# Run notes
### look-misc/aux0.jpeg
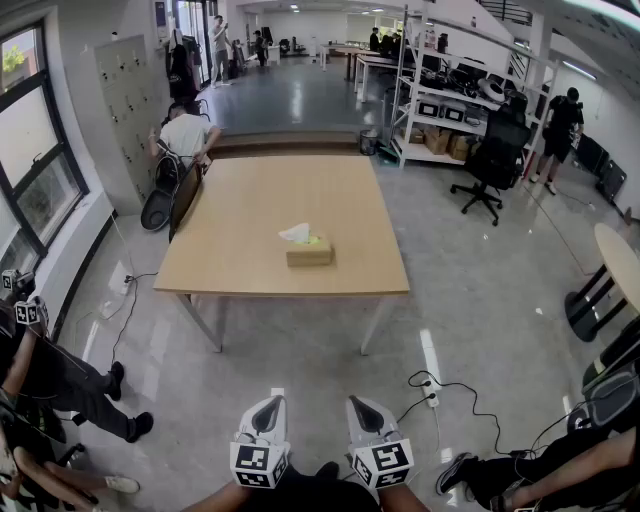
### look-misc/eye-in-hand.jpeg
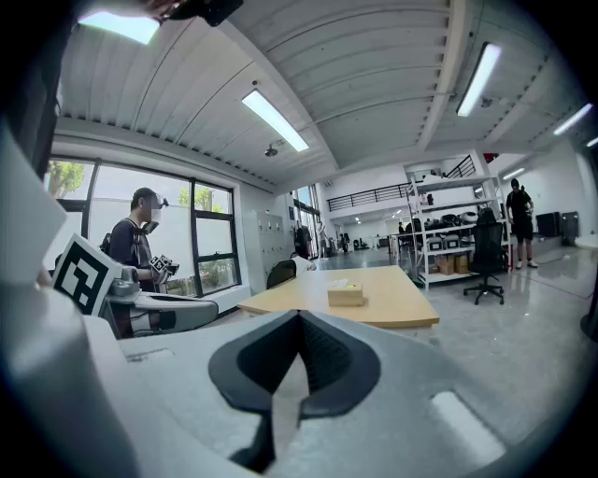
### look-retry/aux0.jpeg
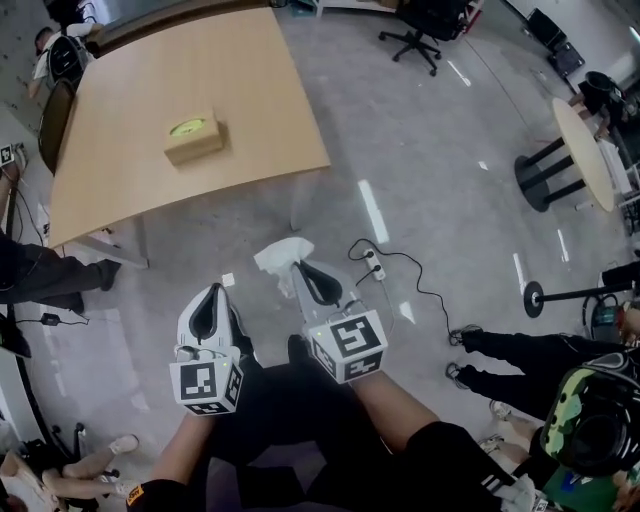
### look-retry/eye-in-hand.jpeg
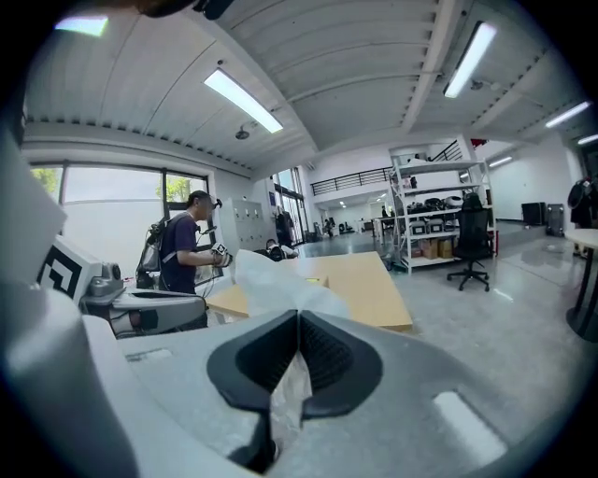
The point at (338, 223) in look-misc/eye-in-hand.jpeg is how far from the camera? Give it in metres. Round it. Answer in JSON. {"answer_m": 5.1}
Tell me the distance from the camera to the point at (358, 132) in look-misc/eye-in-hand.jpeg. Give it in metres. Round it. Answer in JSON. {"answer_m": 1.9}
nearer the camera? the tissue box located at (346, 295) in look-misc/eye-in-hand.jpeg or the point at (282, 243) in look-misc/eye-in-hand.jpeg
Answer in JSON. {"answer": "tissue box located at (346, 295) in look-misc/eye-in-hand.jpeg"}
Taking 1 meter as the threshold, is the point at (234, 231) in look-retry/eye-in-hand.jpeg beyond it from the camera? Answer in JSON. {"answer": true}
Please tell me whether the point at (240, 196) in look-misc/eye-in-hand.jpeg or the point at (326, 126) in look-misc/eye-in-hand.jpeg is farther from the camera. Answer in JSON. {"answer": "point at (240, 196) in look-misc/eye-in-hand.jpeg"}
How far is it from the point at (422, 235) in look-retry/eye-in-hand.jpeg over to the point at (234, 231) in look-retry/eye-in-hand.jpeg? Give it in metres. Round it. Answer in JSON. {"answer_m": 3.2}
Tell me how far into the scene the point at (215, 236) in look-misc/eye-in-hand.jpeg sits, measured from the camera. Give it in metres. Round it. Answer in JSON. {"answer_m": 2.4}
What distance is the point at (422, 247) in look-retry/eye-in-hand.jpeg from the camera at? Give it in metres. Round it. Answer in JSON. {"answer_m": 2.1}
